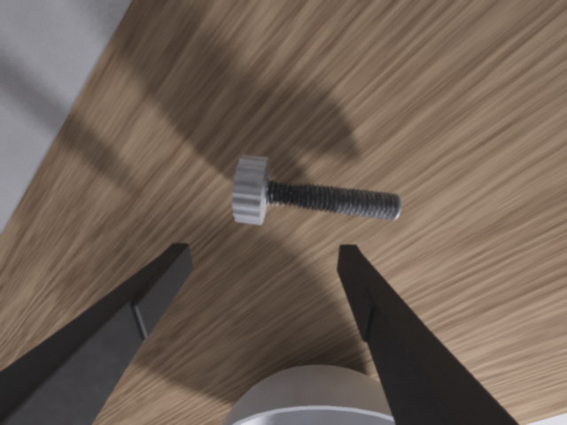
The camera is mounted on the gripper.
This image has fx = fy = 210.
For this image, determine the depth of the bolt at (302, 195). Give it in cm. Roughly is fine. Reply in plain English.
The z-distance from the camera to the bolt at (302, 195) is 9 centimeters.
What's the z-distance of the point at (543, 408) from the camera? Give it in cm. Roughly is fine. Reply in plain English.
The range from the camera to the point at (543, 408) is 16 centimeters.
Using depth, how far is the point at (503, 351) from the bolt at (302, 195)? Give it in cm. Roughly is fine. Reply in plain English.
A string stretched from the point at (503, 351) to the bolt at (302, 195) would measure 18 centimeters.
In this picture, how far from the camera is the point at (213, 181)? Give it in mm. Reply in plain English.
The point at (213, 181) is at a depth of 104 millimeters.
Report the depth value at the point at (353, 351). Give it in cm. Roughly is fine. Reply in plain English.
Along the camera's viewing axis, the point at (353, 351) is 15 centimeters out.
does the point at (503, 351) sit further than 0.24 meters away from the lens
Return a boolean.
false
